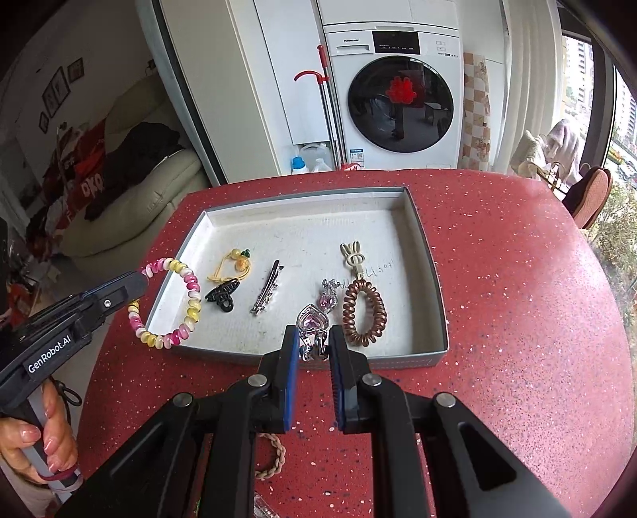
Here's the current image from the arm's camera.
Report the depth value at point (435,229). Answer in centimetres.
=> Roughly 27.3 centimetres from the viewpoint.
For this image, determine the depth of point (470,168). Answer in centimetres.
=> About 104.4 centimetres.
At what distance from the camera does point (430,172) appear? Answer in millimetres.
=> Point (430,172) sits about 352 millimetres away.
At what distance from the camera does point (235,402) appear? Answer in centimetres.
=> The depth is 6.3 centimetres.
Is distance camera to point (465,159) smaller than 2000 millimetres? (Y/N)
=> Y
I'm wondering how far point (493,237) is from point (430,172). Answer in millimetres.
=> 165 millimetres or so.
